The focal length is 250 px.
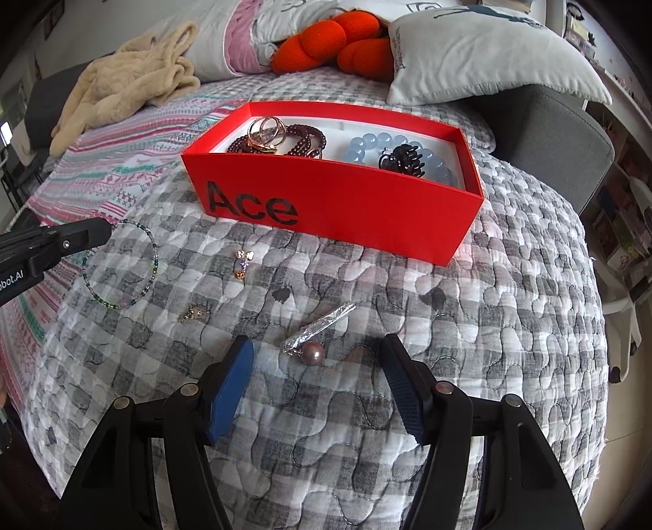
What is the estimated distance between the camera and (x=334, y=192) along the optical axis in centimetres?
12.9

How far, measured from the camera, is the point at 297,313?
0.133 m

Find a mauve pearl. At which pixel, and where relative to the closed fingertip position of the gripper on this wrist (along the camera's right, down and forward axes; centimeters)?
[312, 349], offset (-0.4, -0.2, -1.4)

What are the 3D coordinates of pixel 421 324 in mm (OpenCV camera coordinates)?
(55, 26, 126)

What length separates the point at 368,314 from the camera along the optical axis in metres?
0.131

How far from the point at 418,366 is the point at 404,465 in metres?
0.050

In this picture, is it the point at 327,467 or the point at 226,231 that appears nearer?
the point at 327,467

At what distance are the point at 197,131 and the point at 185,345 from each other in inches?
16.24

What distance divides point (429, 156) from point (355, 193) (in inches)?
2.66

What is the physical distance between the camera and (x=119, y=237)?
0.174 meters

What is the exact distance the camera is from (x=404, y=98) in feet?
1.064

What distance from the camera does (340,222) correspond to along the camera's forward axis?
0.480 ft

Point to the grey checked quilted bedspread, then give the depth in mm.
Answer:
[509, 326], 121 mm

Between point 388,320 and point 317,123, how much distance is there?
0.159 m

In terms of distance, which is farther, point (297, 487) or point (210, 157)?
point (210, 157)

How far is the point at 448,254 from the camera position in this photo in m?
0.136

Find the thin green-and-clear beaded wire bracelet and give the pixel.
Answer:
(122, 265)

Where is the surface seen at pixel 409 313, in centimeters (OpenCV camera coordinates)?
(5.0, 2.1, 13.0)

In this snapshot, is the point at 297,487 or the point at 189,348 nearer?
the point at 297,487

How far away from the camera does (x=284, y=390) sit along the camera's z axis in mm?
110
